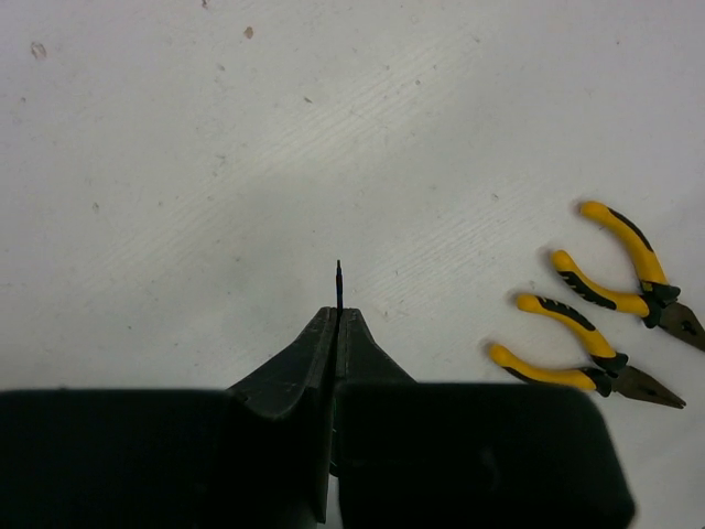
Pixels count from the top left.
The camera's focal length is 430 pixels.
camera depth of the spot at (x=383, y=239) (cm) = 26
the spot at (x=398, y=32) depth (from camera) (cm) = 24
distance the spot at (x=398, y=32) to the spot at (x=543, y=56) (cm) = 9
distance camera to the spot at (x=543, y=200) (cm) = 27
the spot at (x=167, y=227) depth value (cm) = 24
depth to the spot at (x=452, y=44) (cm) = 24
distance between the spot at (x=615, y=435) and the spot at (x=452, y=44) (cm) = 30
